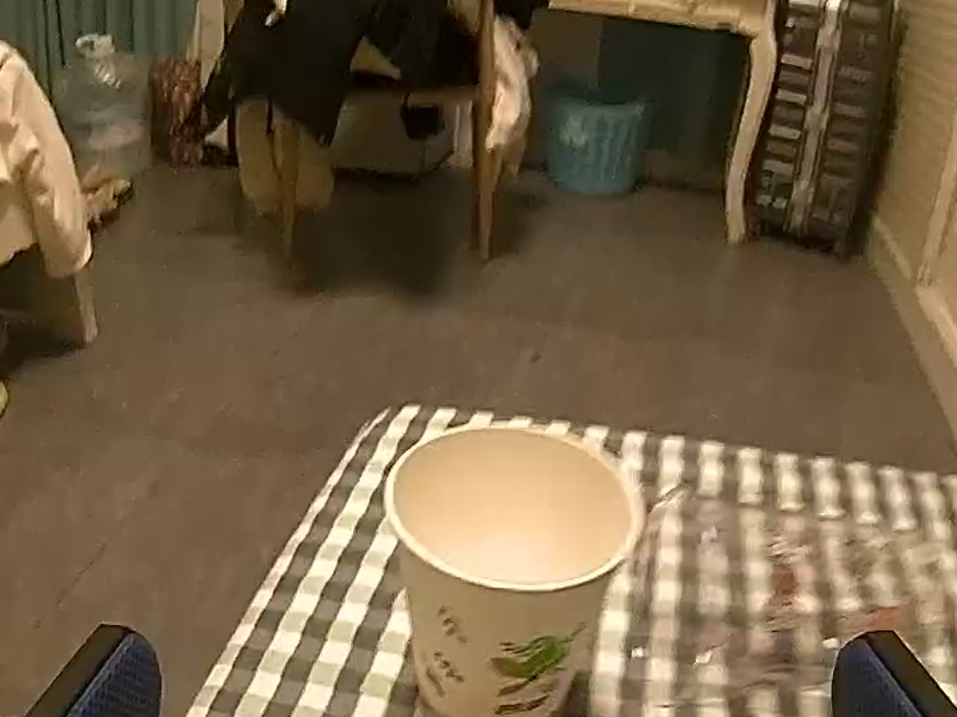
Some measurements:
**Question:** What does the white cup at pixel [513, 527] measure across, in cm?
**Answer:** 6.2 cm

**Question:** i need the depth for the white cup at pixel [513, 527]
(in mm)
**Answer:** 247 mm

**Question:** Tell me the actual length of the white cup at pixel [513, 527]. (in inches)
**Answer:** 3.6 in

